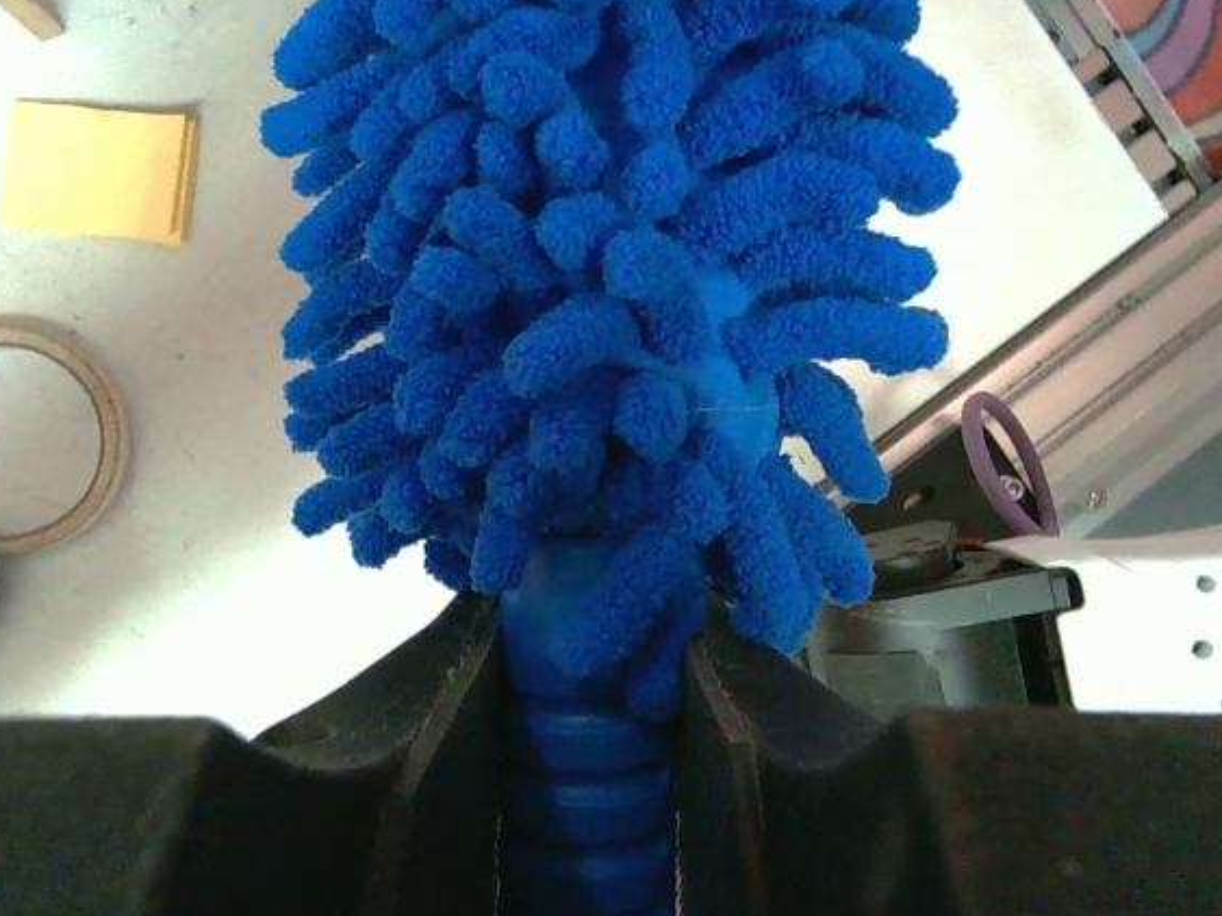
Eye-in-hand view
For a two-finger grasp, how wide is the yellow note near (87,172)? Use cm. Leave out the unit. 5.2
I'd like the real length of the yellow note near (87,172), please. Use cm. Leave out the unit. 7.6
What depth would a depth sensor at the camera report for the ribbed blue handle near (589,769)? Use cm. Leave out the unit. 10.2
